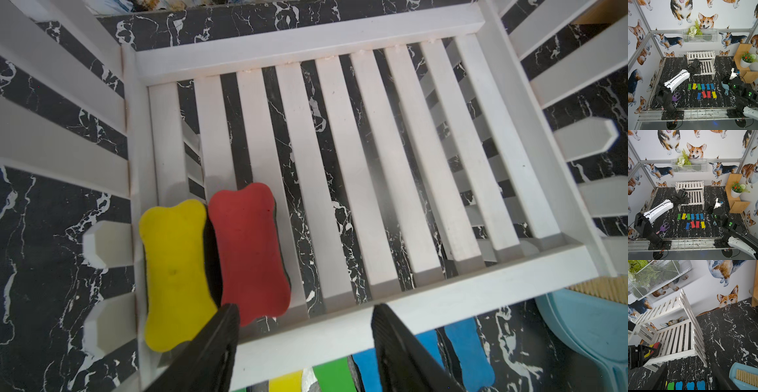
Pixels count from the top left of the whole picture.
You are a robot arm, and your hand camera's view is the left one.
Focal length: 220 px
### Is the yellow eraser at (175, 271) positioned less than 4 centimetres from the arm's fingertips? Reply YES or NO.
NO

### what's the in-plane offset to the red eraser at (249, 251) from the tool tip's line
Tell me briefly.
Approximately 3.2 centimetres left and 0.6 centimetres up.

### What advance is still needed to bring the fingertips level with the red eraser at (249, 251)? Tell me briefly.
Around 3.2 centimetres forward.

